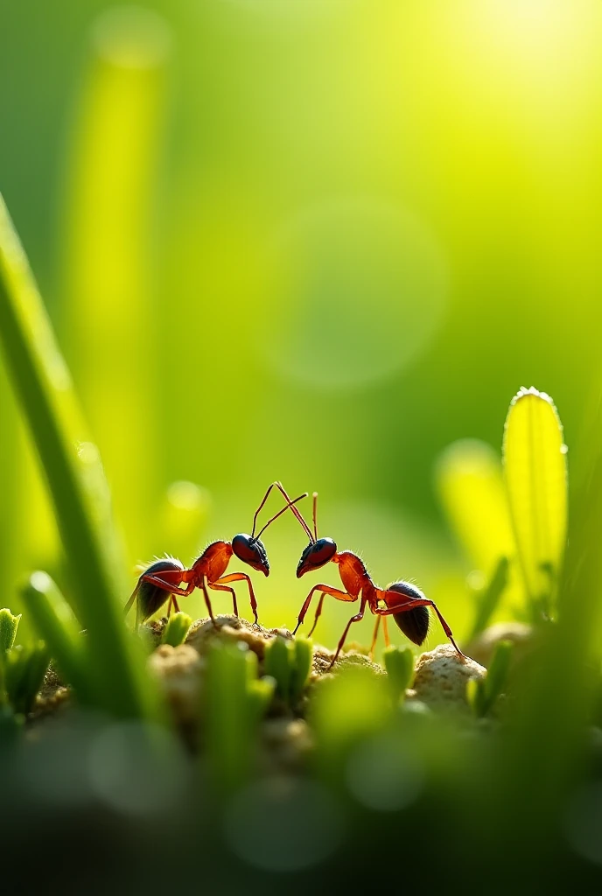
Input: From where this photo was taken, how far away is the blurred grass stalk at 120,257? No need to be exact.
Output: Roughly 3 inches.
